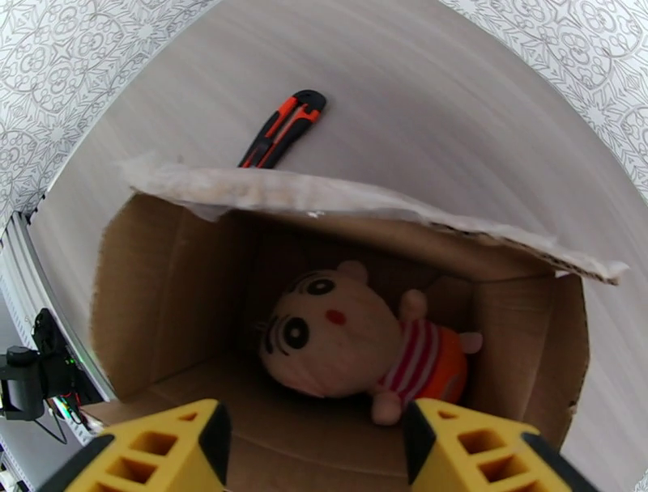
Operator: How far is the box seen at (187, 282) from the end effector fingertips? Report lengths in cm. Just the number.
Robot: 15.7
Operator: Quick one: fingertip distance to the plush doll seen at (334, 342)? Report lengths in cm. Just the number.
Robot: 13.1
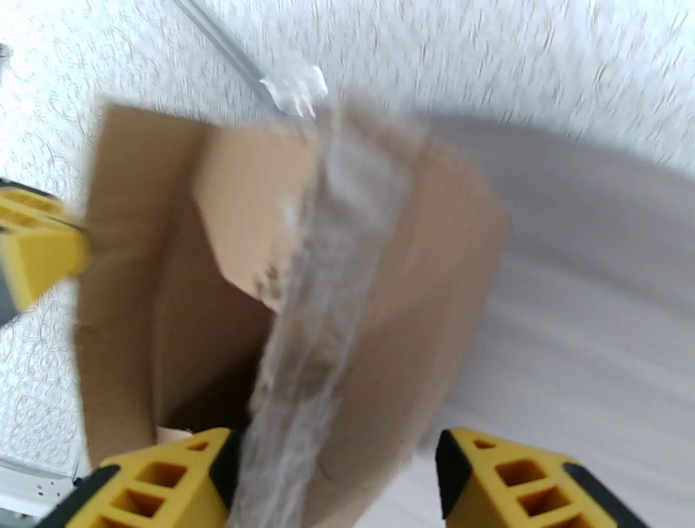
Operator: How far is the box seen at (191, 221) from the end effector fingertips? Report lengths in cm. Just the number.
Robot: 13.0
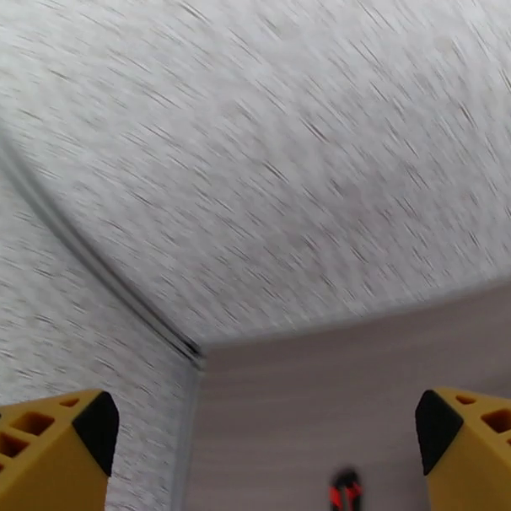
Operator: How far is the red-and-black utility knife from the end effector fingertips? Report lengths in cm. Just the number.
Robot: 42.1
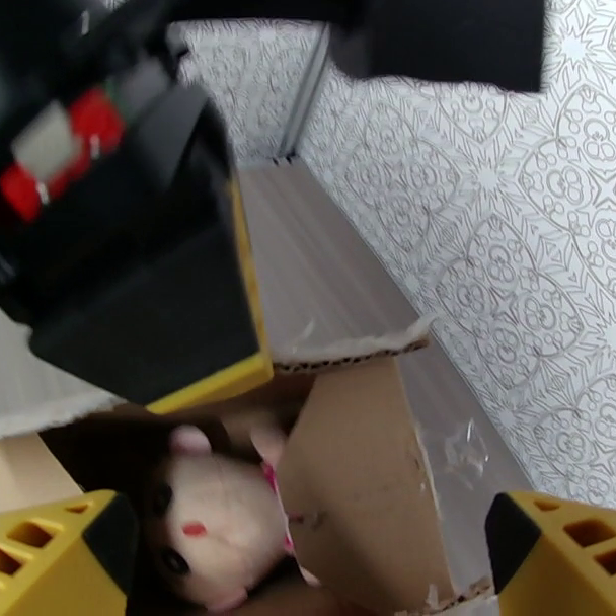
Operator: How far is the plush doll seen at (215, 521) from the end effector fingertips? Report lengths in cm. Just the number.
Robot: 17.2
